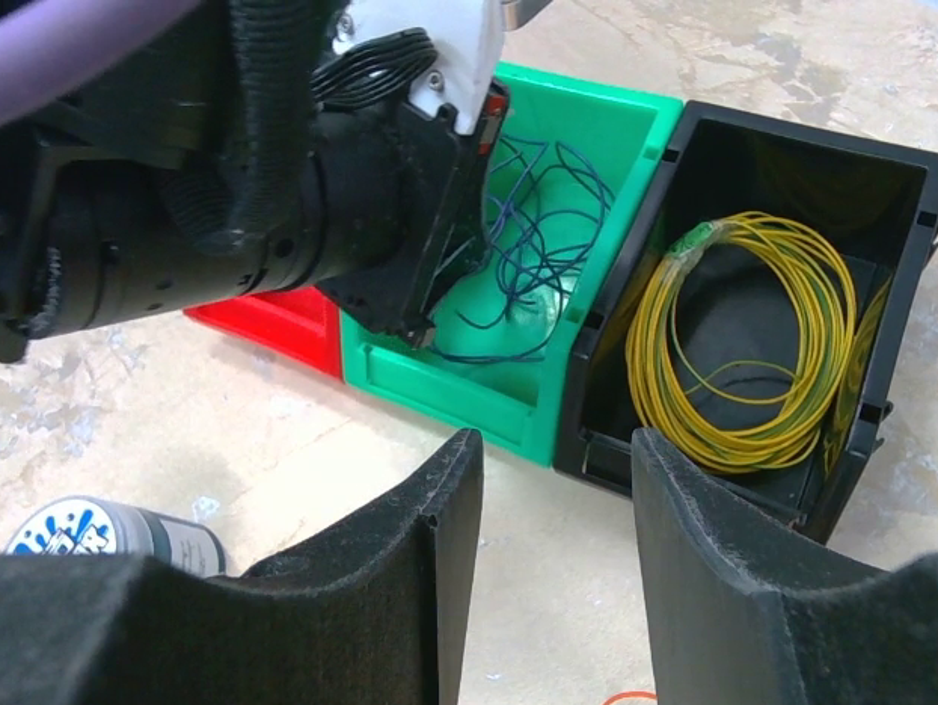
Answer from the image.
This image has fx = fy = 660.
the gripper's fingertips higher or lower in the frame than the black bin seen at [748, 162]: lower
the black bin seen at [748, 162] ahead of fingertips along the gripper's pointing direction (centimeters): 19.5
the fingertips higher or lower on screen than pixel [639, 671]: higher
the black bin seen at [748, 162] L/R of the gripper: right
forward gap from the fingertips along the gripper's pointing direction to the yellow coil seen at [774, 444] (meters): 0.080
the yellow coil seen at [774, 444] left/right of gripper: right
